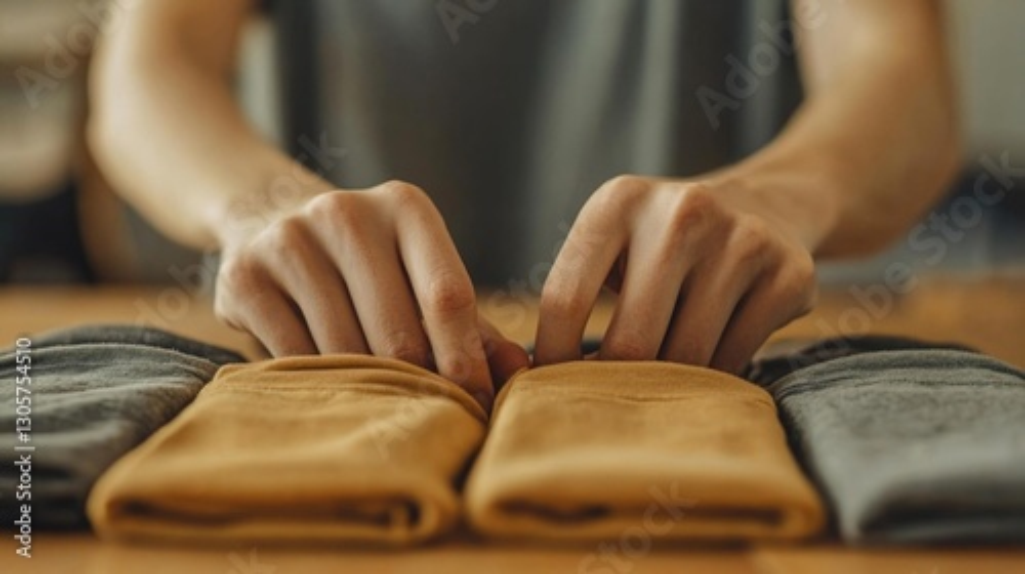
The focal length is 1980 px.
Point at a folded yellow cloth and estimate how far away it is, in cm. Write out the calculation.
Location: (302, 458)
Endpoints: (93, 490), (482, 429)
Size in the image = sqrt((482 - 93)**2 + (490 - 429)**2) = 394 px
Real size ~ 13.5 cm
Depth = focal length * real size / size in the image = 1980 * 13.5 / 394 = 67.8 cm
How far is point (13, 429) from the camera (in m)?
0.716
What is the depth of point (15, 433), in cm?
71.2
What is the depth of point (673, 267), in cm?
83.9
